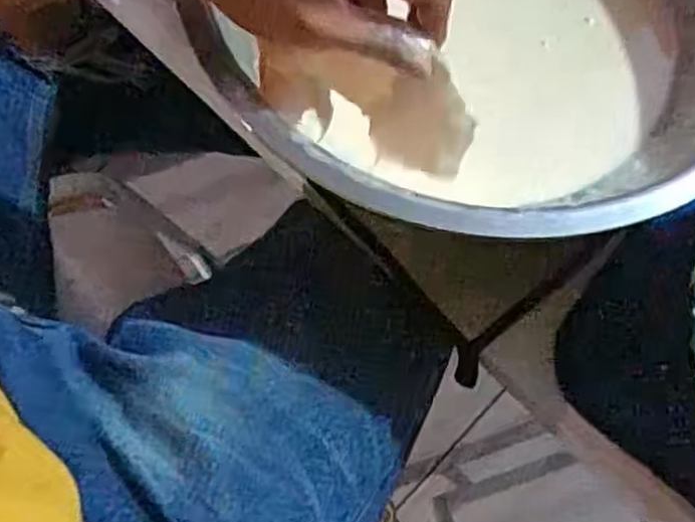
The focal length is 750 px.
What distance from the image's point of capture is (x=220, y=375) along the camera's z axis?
0.425 meters

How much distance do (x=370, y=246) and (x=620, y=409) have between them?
0.183 m

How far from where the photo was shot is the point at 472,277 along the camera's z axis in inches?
18.80

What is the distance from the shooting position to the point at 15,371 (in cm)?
41.3

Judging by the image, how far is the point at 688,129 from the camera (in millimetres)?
440

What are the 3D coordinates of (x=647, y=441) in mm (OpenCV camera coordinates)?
(177, 104, 442)

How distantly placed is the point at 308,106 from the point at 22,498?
226 mm

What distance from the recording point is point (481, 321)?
1.580 feet

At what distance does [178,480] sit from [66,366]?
85mm

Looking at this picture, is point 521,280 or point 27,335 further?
point 521,280

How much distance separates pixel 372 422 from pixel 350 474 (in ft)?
0.101

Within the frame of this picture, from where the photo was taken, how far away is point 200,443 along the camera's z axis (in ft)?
1.365

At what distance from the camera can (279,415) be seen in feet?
1.392

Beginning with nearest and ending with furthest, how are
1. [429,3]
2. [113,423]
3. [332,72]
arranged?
1. [429,3]
2. [332,72]
3. [113,423]

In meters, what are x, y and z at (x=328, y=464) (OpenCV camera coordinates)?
(-0.009, 0.112, 0.441)

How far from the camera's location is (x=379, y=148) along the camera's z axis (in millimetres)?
432

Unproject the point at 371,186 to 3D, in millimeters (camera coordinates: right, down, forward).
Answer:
(12, -36, 358)

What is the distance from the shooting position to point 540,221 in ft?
1.136

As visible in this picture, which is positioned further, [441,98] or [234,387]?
[234,387]

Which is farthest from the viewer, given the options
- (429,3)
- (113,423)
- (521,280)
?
(521,280)

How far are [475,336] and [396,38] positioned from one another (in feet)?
0.709

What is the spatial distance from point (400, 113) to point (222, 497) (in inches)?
8.67

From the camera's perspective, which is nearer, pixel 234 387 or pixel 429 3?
pixel 429 3
